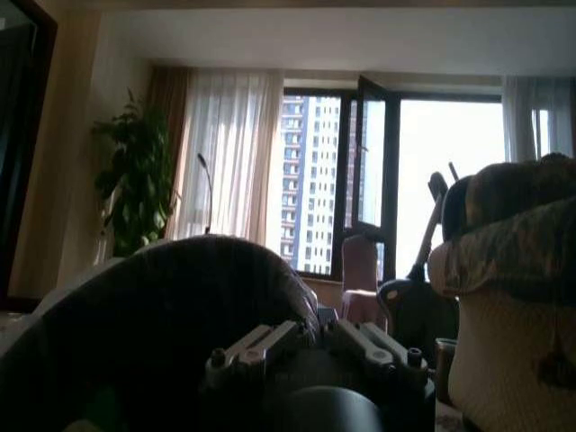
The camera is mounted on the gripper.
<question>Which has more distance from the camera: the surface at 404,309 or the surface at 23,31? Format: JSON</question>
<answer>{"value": "surface at 23,31"}</answer>
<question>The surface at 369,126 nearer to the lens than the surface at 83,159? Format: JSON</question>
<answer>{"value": false}</answer>
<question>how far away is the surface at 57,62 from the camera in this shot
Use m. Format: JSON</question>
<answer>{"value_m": 2.86}</answer>
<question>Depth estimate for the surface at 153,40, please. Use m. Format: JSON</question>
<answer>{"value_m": 3.28}</answer>
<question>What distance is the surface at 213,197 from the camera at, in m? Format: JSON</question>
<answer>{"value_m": 3.52}</answer>
